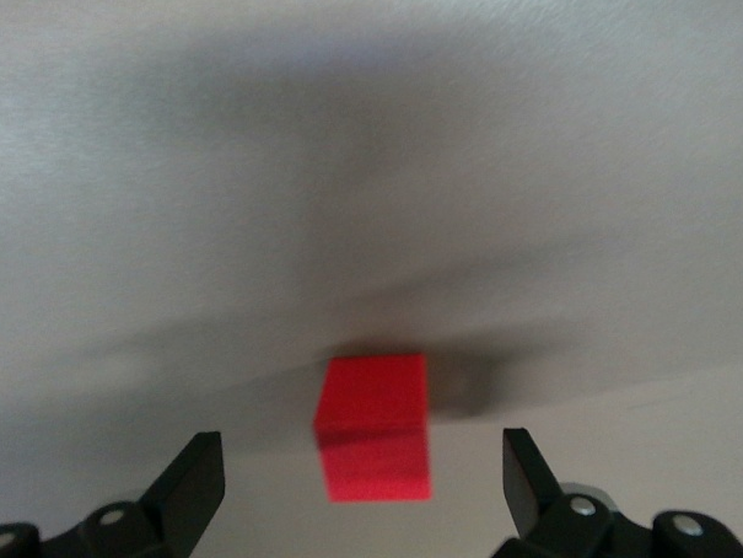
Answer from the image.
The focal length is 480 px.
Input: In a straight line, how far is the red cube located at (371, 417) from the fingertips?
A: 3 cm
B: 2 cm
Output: B
